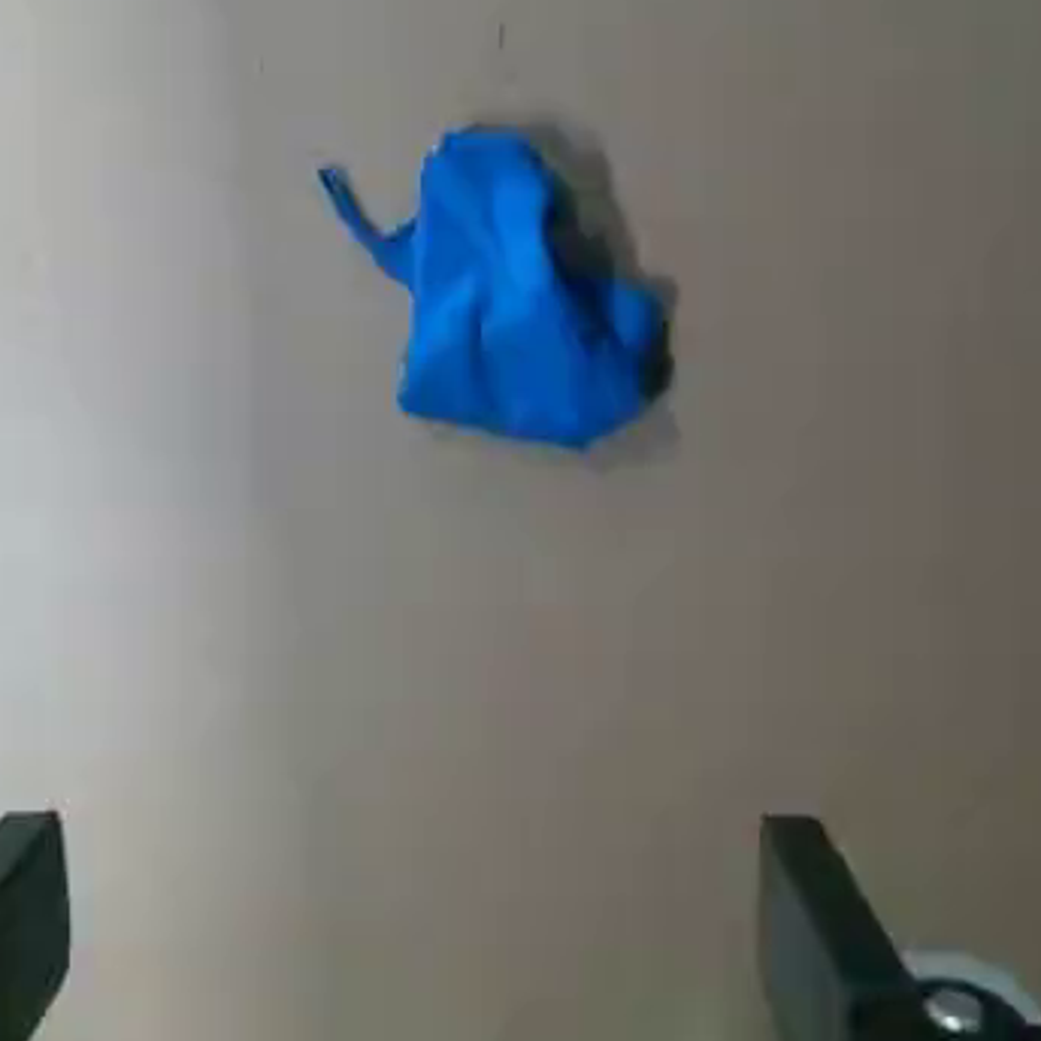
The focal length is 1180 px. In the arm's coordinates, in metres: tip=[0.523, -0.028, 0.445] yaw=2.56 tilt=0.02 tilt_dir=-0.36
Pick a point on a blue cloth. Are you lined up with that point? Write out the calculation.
Blue cloth: at (531, 349)
Going straight down, the gripper lands at: (486, 426)
Gap right in the picture: about 0.021 m
Gap up in the picture: about 0.038 m
Picture right, in the arm's axes = (cos(yaw), sin(yaw)) = (cos(2.56), sin(2.56)) = (-0.836, 0.549)
Picture up, in the arm's axes = (-sin(yaw), cos(yaw)) = (-0.549, -0.836)
Move = gap right * picture right + gap up * picture up = 0.021 * (-0.836, 0.549) + 0.038 * (-0.549, -0.836) = (-0.038, -0.020) m
Target = tip + move = (0.523, -0.028) + (-0.038, -0.020) = (0.485, -0.048) m
Length of the move = sqrt((-0.038)^2 + (-0.020)^2) = 0.043 m
Lined up (within 0.02 m)? 0.043 >= 0.02, so no
